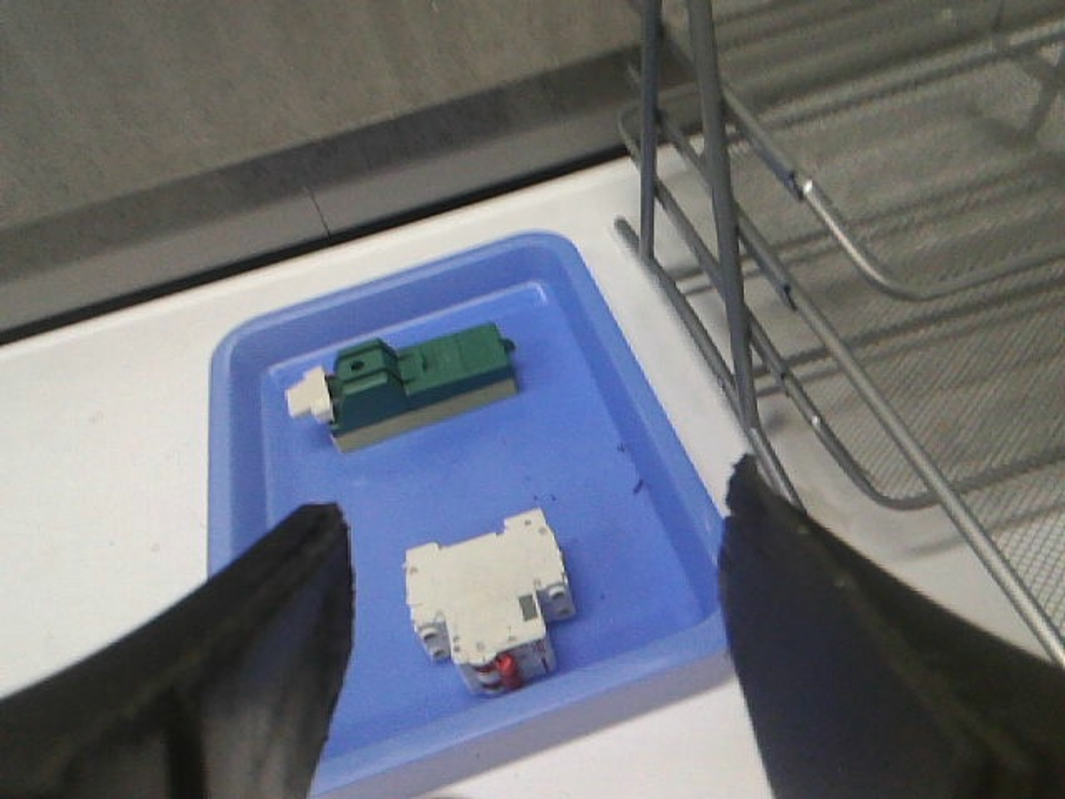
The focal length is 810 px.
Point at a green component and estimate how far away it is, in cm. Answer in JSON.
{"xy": [386, 392], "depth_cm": 48.8}
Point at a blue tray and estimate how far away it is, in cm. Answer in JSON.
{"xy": [583, 445], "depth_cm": 48.2}
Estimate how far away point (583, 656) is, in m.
0.397
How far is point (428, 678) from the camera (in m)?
0.402
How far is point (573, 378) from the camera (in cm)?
51.9
